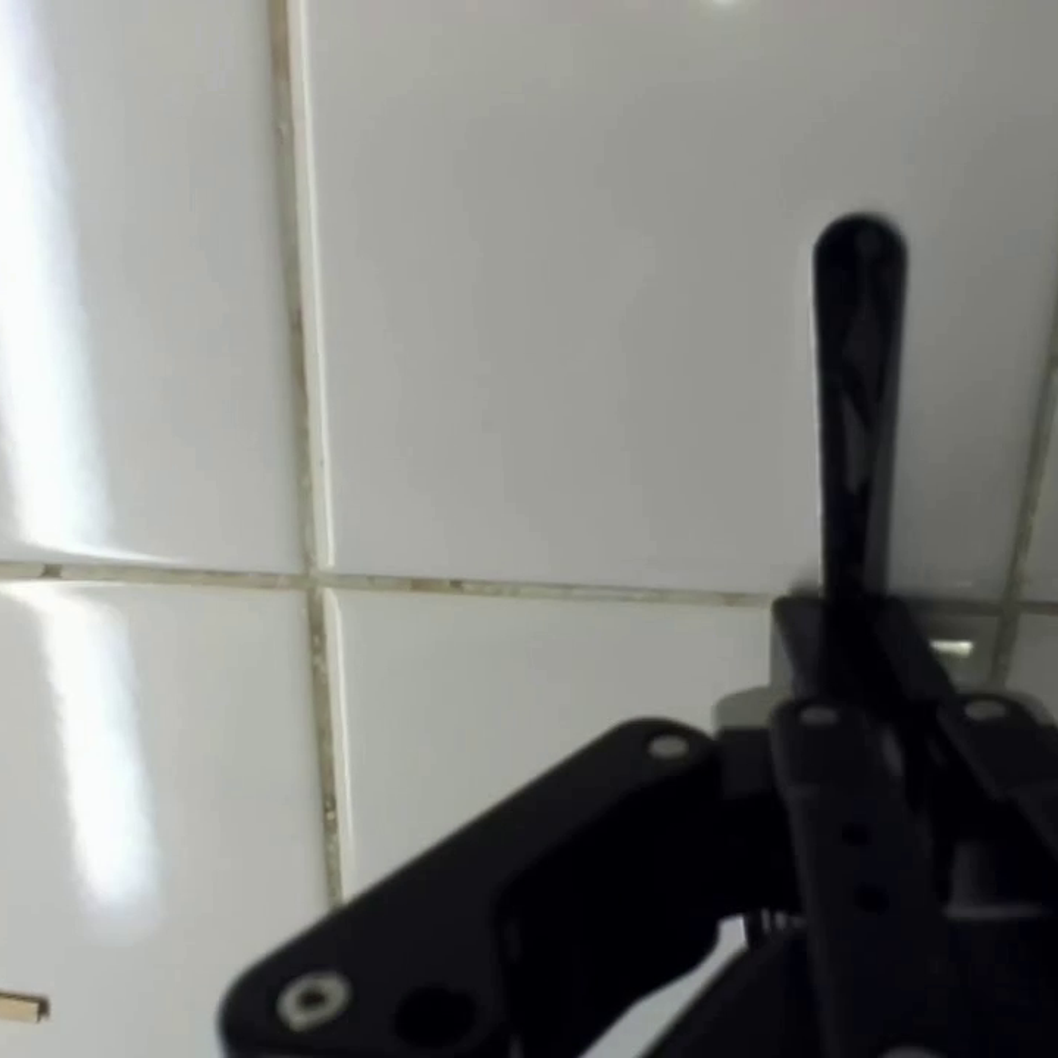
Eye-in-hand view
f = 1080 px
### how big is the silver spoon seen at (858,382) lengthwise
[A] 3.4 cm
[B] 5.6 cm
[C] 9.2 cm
[B] 5.6 cm

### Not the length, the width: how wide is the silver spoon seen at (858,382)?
1.1 cm

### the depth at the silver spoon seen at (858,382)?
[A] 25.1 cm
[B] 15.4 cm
[B] 15.4 cm

